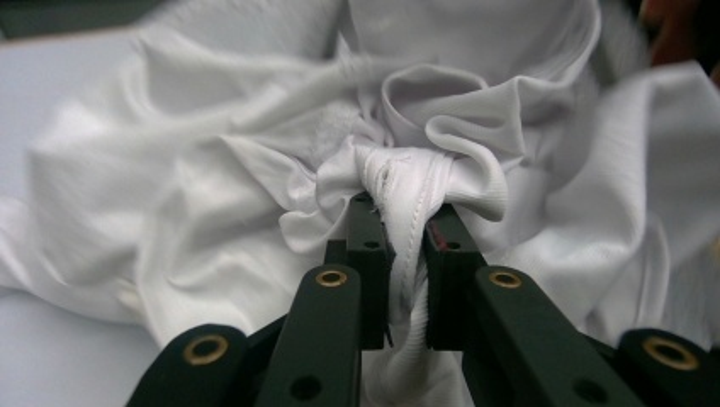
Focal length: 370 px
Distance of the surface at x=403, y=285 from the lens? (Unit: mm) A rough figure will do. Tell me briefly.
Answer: Depth: 85 millimetres.
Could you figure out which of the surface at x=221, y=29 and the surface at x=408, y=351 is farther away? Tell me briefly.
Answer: The surface at x=221, y=29 is further.
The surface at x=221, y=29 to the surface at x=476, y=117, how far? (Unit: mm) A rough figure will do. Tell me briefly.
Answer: They're about 129 millimetres apart.
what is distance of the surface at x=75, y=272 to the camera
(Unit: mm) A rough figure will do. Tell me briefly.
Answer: About 132 millimetres from the camera.
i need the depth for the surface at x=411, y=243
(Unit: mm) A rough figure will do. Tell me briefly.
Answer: 87 millimetres.
